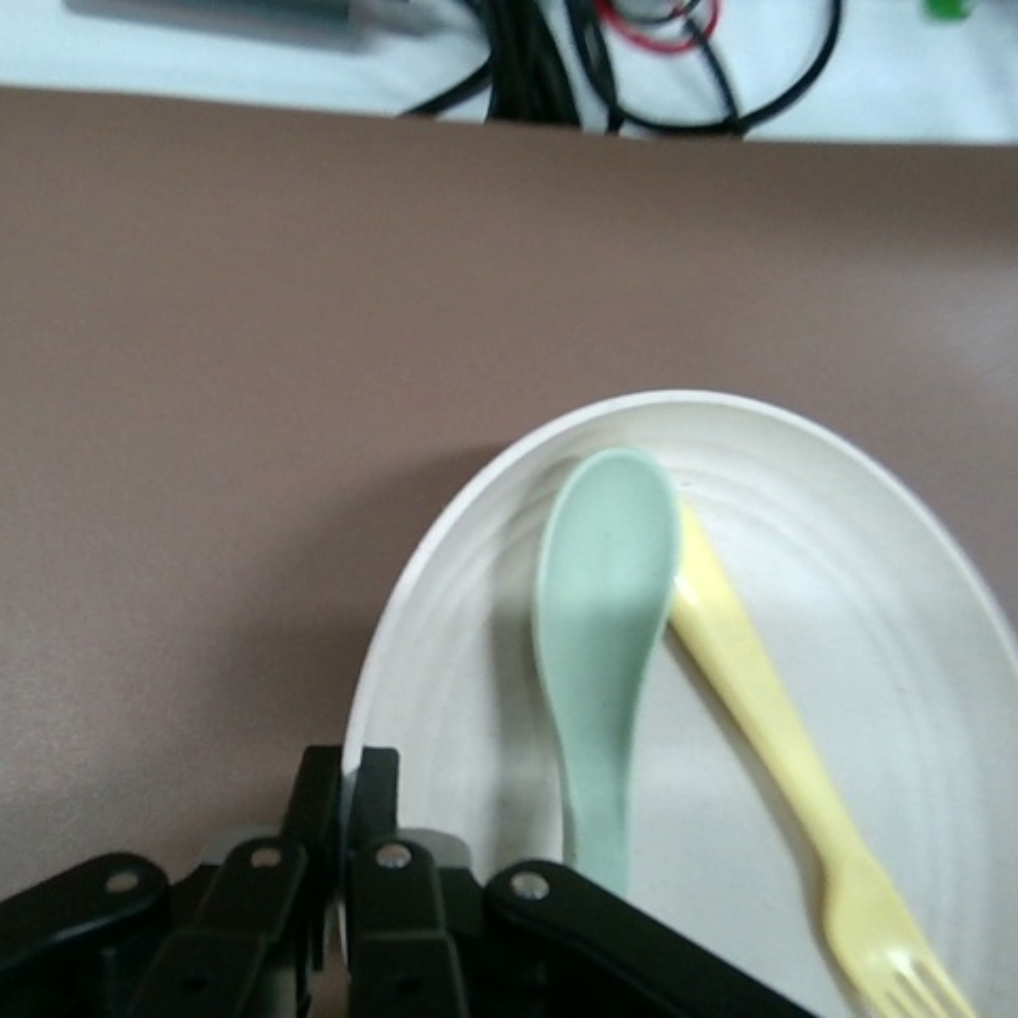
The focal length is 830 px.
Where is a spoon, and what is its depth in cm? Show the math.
Pixel: (609, 552)
Endpoints: (564, 840), (626, 448)
Span in pixels = sqrt((626 - 564)**2 + (840 - 448)**2) = 397 px
Actual span ~ 8.6 cm
Depth = focal length * actual span / span in pixels = 830 * 8.6 / 397 = 18.0 cm
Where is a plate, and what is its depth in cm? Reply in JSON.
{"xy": [891, 645], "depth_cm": 21.0}
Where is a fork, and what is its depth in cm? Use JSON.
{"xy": [872, 934], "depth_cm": 19.4}
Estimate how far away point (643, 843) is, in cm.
19.7
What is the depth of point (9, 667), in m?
0.202
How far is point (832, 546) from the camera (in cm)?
20.9
